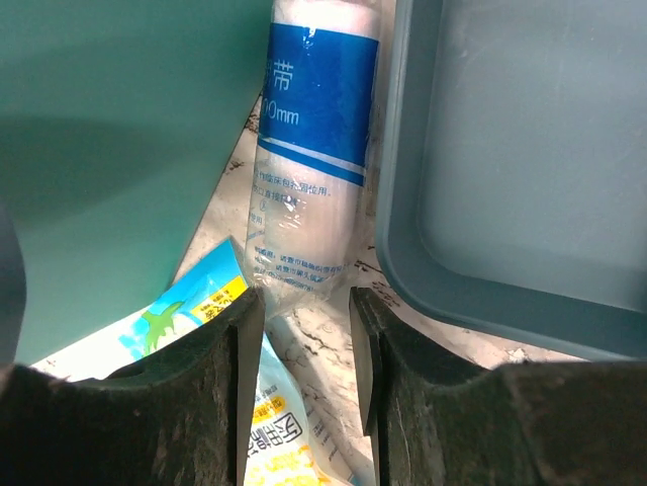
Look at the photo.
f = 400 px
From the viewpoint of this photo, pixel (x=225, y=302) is 17.5 cm away.
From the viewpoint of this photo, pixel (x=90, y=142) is 9.6 cm away.
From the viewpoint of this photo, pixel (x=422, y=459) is 6.0 cm away.
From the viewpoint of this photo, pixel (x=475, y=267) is 12.9 cm away.
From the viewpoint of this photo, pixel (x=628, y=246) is 10.9 cm away.
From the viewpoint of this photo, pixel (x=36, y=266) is 11.0 cm away.
